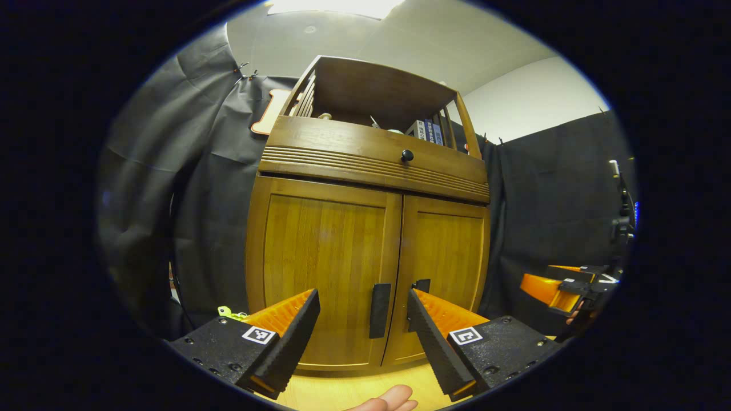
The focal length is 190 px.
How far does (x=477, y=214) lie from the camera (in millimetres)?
387

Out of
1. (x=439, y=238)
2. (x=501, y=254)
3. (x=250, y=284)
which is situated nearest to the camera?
(x=250, y=284)

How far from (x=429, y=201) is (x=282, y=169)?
0.941 feet

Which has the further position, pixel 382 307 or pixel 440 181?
pixel 440 181

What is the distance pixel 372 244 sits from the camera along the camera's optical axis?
313mm

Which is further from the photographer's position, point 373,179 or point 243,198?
point 243,198

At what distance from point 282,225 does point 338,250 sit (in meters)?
0.103

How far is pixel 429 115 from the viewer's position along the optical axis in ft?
2.353

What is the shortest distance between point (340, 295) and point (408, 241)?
0.169 meters

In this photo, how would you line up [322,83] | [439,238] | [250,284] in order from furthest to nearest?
[322,83], [439,238], [250,284]

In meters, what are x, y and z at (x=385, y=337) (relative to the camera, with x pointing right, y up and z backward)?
(0.044, -0.309, -0.293)

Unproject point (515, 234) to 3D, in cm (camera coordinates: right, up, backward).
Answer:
(100.2, -19.9, -89.6)

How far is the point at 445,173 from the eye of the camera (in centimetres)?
37.3

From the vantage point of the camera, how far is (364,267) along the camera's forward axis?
0.303m

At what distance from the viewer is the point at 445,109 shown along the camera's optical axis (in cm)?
63.7

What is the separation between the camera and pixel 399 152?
354 millimetres

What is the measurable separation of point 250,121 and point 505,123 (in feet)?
6.666

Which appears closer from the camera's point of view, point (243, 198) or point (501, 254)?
point (243, 198)

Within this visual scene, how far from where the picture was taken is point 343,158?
1.044 ft

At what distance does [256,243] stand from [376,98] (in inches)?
29.65

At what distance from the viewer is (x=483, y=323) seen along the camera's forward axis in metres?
0.066

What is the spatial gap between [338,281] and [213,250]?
570 millimetres

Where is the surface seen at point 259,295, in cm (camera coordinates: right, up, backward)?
(-17.8, -16.7, -23.8)
